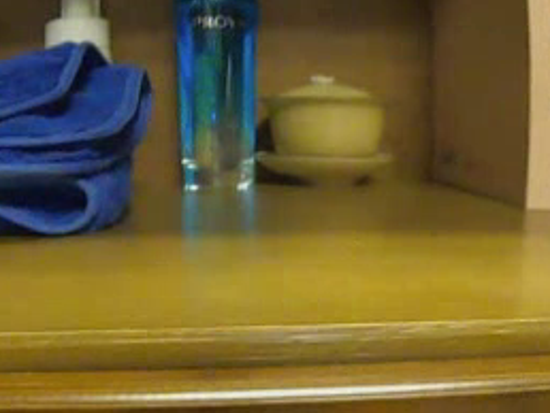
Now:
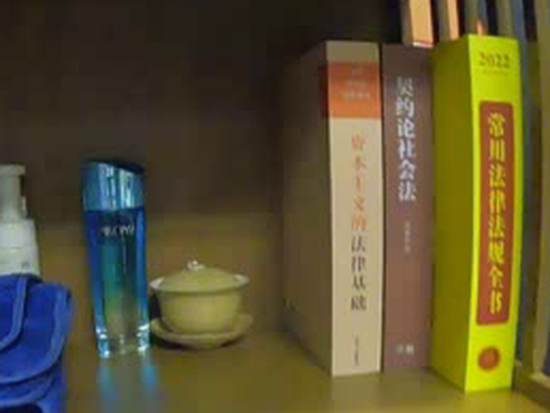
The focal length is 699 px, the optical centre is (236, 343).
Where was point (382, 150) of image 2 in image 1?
out of view
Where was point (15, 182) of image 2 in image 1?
out of view
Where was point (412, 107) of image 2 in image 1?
out of view
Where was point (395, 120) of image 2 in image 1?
out of view
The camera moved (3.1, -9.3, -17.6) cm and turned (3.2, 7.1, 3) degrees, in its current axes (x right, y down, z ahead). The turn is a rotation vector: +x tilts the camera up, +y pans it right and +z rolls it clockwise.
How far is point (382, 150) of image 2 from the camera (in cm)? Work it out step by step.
In image 1: out of view, so can't triangulate
Depth ~ 48.5 cm
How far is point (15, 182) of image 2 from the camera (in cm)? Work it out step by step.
In image 1: out of view, so can't triangulate
Depth ~ 58.3 cm
